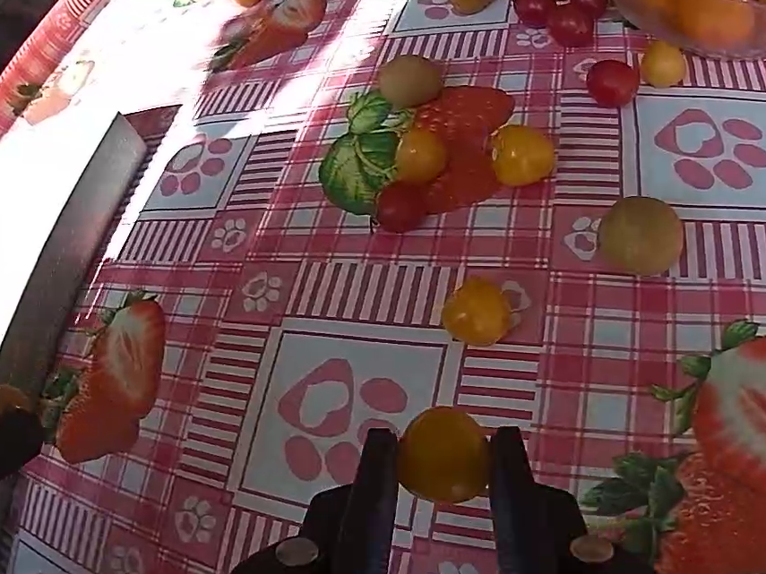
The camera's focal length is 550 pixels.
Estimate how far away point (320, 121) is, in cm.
25.7
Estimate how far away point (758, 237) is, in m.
0.170
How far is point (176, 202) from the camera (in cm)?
25.9
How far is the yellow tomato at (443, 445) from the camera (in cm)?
12.0
